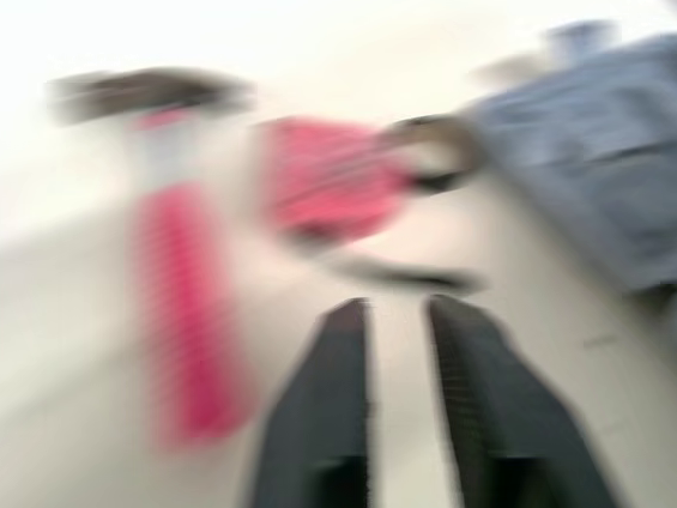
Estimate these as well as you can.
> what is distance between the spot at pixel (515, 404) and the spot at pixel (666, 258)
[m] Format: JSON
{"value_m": 0.157}
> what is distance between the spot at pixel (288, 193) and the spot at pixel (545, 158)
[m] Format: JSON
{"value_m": 0.119}
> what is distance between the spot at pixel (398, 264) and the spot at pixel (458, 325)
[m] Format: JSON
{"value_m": 0.102}
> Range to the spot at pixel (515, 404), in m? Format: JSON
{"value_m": 0.065}
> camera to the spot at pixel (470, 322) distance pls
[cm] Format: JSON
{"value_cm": 8.2}
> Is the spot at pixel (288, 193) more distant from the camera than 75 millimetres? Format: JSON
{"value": true}
